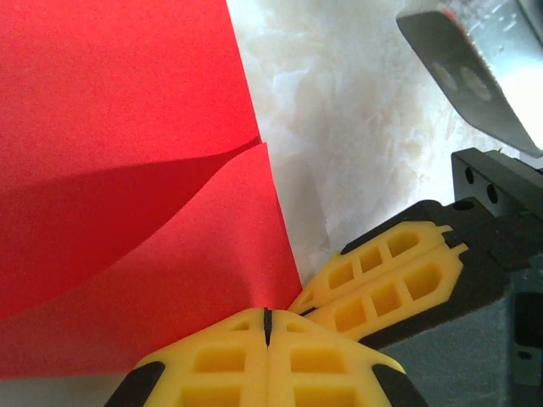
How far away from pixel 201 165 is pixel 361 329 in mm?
63

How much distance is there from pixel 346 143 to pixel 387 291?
70 mm

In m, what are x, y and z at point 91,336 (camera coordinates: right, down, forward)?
(-0.038, 0.028, 0.072)

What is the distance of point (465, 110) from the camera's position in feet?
0.322

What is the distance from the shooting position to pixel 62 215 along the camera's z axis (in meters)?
0.069

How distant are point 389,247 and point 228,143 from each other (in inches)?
2.53

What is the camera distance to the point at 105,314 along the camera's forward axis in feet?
0.243

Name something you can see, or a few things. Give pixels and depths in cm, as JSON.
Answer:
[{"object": "paper", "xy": [127, 170], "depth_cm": 7.8}]

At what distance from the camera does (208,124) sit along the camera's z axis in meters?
0.092

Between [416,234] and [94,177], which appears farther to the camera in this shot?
[416,234]

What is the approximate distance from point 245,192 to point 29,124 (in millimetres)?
55

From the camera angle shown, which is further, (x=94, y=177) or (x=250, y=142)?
(x=250, y=142)

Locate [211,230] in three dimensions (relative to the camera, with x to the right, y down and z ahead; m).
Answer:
(-0.015, 0.007, 0.092)

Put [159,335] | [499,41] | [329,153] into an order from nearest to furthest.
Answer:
[499,41] < [159,335] < [329,153]

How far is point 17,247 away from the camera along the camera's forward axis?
0.064 m

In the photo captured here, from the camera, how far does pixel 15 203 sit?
0.063 meters

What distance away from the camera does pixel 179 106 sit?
8.6 centimetres

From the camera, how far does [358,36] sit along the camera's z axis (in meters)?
0.148
